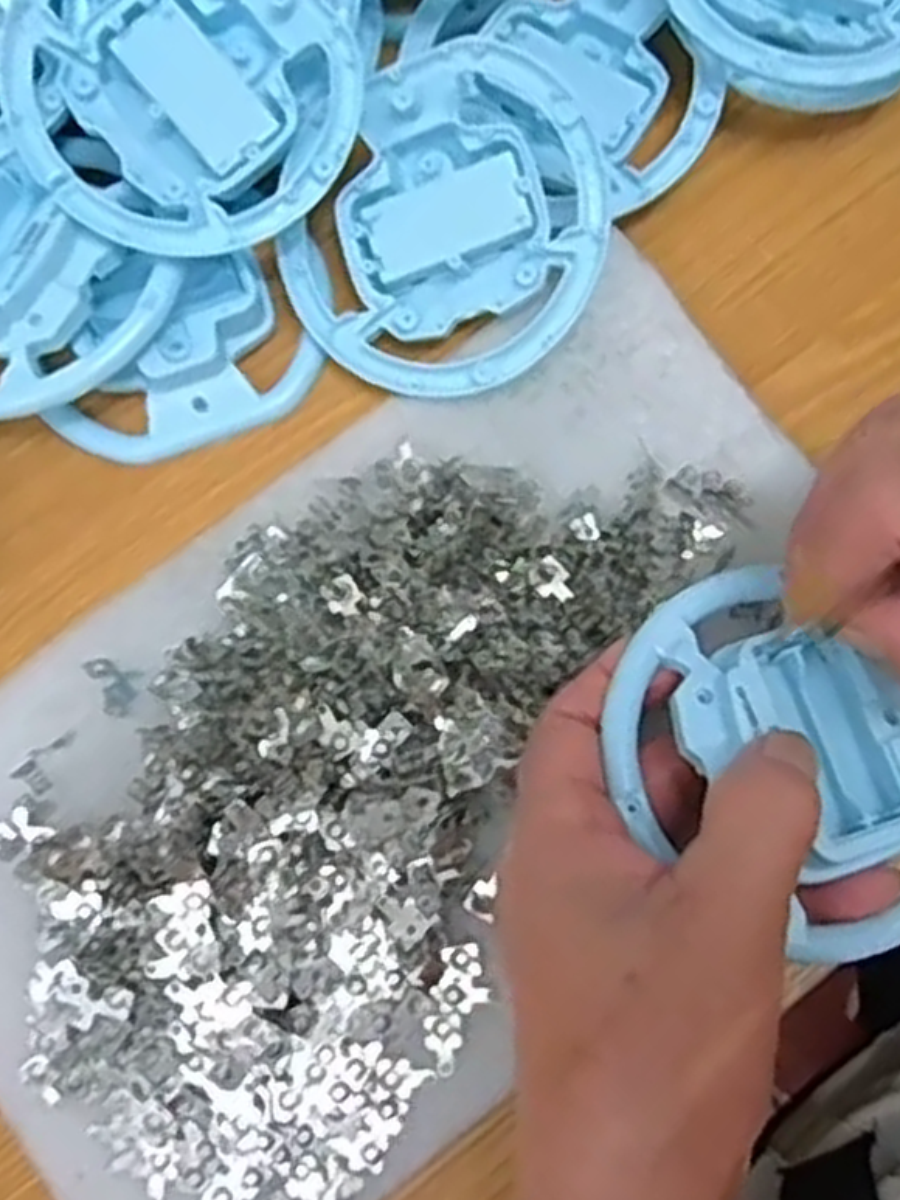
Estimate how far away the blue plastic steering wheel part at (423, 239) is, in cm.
36.4
